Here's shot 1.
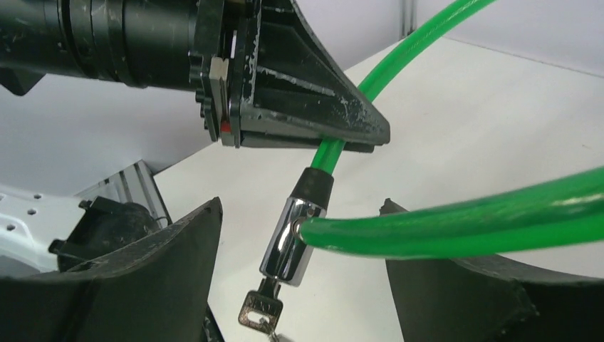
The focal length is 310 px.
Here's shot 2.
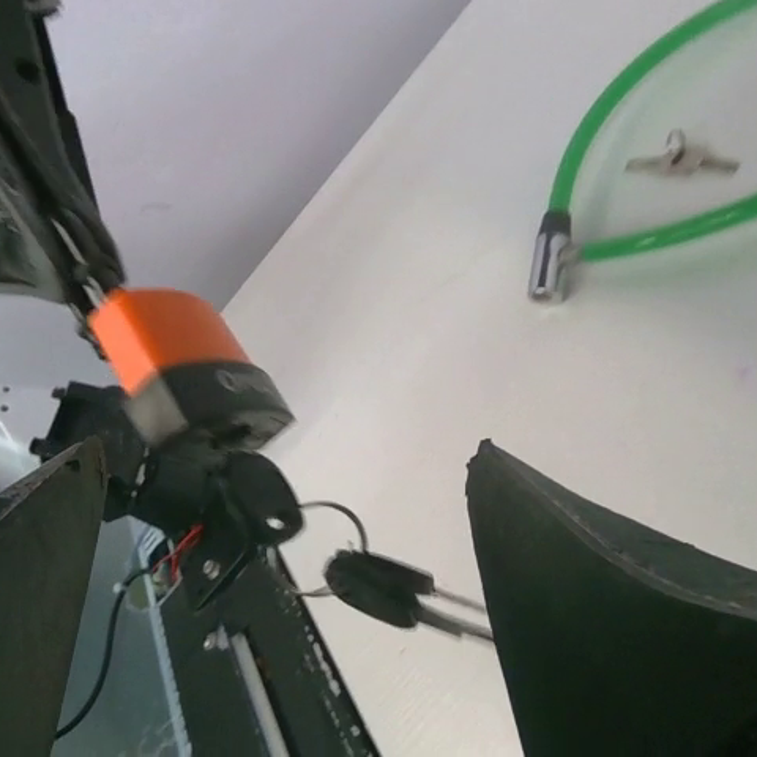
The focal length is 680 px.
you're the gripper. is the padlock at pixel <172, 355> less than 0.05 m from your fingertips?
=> Yep.
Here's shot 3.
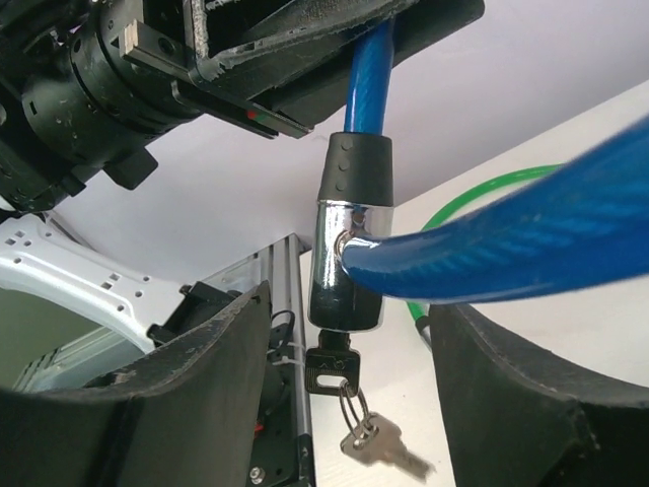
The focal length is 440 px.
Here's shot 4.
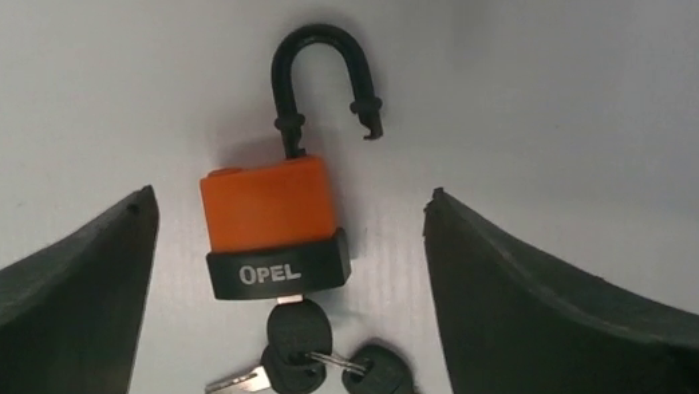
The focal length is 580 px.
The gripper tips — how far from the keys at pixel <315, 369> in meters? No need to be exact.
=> 0.09
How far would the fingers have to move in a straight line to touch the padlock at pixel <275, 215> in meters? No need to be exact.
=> 0.04
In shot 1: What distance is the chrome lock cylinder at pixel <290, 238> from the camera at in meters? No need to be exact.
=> 0.14
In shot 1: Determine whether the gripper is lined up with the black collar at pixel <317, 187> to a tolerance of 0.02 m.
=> Yep.
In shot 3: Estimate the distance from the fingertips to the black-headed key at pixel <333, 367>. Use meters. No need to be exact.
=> 0.03
